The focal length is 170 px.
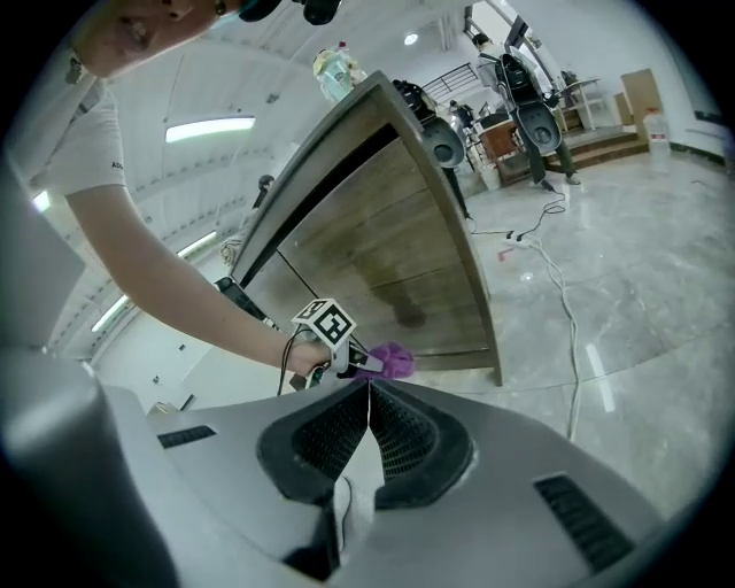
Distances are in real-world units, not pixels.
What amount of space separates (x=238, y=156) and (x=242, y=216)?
2345 millimetres

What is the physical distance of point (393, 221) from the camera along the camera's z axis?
0.853ft

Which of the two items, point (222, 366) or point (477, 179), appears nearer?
point (222, 366)

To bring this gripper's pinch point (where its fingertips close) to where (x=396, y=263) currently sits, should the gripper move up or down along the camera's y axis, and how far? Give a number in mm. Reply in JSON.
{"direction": "up", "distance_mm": 108}

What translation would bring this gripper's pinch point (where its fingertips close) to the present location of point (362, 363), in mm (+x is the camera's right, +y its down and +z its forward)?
(-6, 76, 205)

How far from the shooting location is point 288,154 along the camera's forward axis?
107.79 inches

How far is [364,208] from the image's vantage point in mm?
263

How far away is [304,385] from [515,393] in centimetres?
57.6

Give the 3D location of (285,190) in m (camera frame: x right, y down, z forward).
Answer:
(-0.158, -0.197, 0.282)

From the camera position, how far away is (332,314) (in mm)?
284

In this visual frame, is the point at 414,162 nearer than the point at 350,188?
Yes

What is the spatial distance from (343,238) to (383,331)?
259mm

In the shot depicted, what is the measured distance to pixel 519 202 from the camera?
3.919ft

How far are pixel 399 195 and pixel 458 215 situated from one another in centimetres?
9.0

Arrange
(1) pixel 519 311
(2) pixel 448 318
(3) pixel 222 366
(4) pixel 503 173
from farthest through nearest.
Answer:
(4) pixel 503 173
(3) pixel 222 366
(1) pixel 519 311
(2) pixel 448 318

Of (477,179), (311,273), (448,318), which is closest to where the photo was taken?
(448,318)

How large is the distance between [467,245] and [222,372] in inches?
79.86

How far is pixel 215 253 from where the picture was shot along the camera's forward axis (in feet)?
13.015

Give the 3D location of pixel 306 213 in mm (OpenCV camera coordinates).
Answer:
(-122, -157, 308)

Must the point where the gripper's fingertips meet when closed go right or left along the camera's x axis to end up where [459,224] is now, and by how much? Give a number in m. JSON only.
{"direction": "right", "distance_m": 0.137}

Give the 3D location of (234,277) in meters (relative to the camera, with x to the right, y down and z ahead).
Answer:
(-0.535, -0.067, 0.591)

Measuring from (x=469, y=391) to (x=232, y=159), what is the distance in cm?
415.5

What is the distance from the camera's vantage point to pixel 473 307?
0.301 m

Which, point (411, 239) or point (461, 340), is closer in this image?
point (411, 239)

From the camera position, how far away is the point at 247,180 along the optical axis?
3.049 meters

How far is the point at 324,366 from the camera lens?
0.273 m

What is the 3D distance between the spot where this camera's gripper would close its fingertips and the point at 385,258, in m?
0.238
